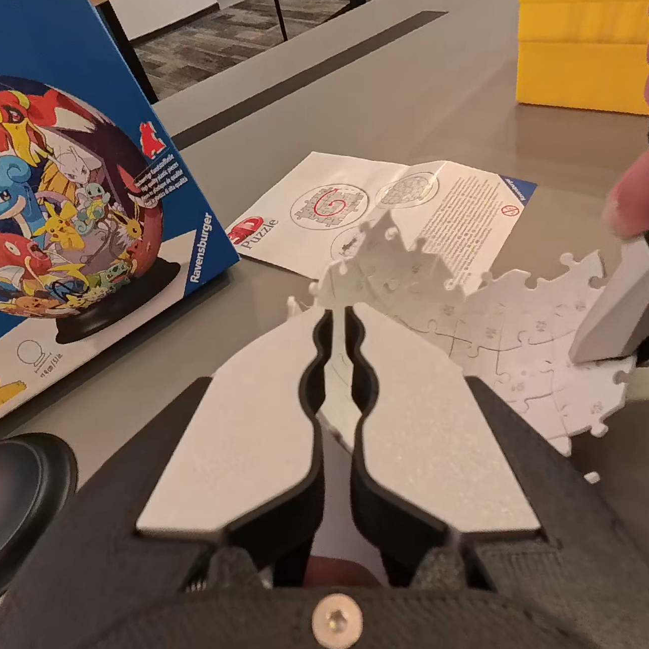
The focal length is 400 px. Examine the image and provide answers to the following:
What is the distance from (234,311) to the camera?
277 millimetres

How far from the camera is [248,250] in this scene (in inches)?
12.45

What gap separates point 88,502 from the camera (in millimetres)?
67

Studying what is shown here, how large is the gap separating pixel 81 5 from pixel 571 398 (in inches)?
11.36

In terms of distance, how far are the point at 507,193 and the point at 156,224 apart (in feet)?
0.799

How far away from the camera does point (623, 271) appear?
131 mm

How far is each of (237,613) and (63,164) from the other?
0.808ft

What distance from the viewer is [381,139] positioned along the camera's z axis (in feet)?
1.282

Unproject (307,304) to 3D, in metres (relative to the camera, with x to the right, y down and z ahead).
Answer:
(-0.010, -0.012, 0.265)

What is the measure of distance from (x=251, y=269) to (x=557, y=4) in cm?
30.3

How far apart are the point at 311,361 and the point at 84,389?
0.219 meters

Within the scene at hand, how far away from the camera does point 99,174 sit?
0.764ft

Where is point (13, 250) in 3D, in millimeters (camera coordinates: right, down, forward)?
(-163, -38, 222)

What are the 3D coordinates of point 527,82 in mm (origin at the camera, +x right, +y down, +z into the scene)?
(181, -212, 360)

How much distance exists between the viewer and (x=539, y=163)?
12.30 inches

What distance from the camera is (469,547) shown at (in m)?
0.059

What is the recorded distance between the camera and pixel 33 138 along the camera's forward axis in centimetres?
21.4

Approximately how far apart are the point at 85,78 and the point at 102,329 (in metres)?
0.134
